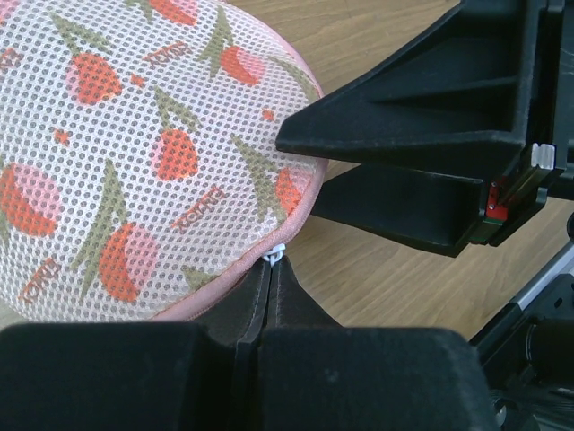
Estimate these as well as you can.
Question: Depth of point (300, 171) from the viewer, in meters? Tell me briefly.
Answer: From the viewpoint of this photo, point (300, 171) is 0.141 m away.

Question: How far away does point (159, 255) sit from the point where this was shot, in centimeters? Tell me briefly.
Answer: The z-distance from the camera to point (159, 255) is 12.6 cm.

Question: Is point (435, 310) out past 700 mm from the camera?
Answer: No.

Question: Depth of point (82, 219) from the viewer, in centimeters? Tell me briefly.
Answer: Point (82, 219) lies at roughly 12.7 cm from the camera.

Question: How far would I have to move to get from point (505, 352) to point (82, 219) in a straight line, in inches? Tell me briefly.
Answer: The 3D distance between point (505, 352) and point (82, 219) comes to 14.6 in.

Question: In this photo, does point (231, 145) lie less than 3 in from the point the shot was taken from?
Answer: No.

